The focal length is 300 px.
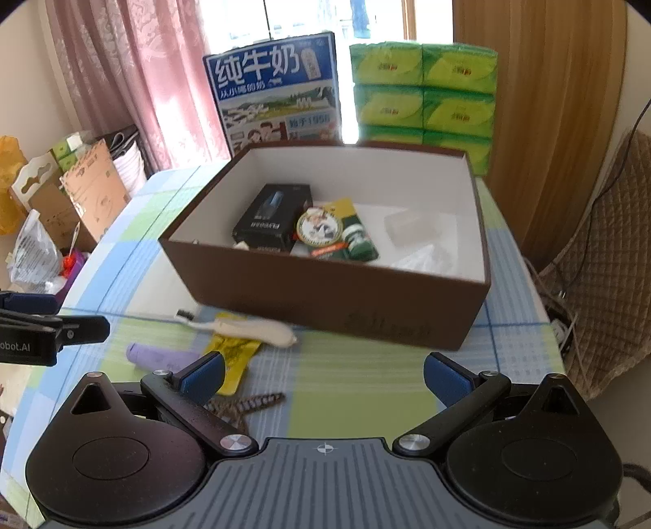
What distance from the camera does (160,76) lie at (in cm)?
111.6

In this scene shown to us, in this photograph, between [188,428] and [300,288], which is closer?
[188,428]

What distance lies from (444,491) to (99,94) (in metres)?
2.077

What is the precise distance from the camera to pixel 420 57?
0.394 meters

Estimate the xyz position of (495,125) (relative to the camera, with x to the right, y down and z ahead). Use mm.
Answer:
(381, -349, 536)

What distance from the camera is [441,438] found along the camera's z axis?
0.189ft

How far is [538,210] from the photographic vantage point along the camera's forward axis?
0.689 meters

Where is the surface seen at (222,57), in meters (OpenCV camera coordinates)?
(-0.171, -0.374, 0.384)

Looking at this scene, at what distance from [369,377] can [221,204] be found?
30.4 centimetres

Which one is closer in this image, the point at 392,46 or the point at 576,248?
the point at 392,46

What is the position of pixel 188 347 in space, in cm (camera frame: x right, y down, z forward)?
(-17.1, 8.3, 35.0)

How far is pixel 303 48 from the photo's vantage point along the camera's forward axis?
39.7 cm

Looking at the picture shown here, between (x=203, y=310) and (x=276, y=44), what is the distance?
43.7 cm

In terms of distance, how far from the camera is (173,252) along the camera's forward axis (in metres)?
0.311

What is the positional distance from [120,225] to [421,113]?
0.661m

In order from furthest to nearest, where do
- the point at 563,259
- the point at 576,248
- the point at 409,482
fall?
the point at 563,259, the point at 576,248, the point at 409,482

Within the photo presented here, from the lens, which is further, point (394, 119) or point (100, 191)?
point (100, 191)

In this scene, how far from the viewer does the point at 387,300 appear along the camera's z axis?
0.267m

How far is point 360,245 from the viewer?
386mm

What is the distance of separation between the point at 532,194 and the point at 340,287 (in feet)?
2.330

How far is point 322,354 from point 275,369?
0.055 m

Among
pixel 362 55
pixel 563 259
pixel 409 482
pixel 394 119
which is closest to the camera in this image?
pixel 409 482

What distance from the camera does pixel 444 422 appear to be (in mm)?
63
